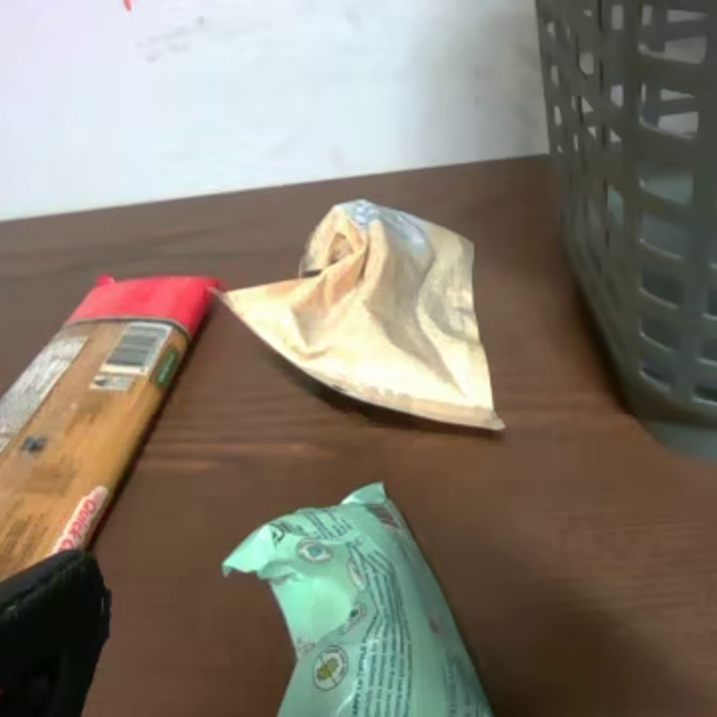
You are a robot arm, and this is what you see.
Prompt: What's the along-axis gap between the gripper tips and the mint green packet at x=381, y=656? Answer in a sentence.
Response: Looking down the gripper's axis, the fingertips are behind the mint green packet at x=381, y=656 by 6.7 cm.

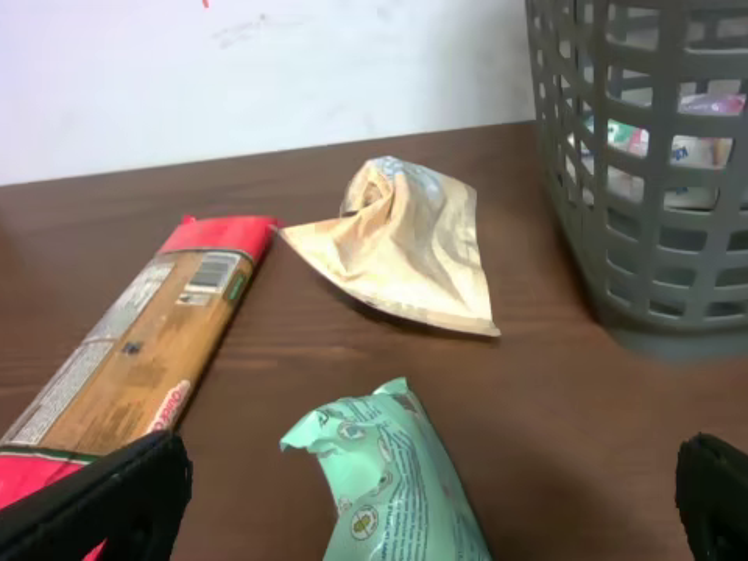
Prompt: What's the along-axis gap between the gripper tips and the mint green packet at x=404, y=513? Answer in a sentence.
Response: Looking down the gripper's axis, the fingertips are behind the mint green packet at x=404, y=513 by 6.7 cm.

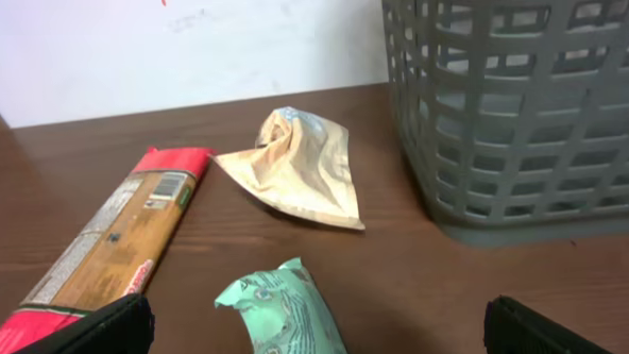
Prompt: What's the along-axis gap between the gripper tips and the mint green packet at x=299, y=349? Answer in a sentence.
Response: Looking down the gripper's axis, the fingertips are behind the mint green packet at x=299, y=349 by 6.7 cm.

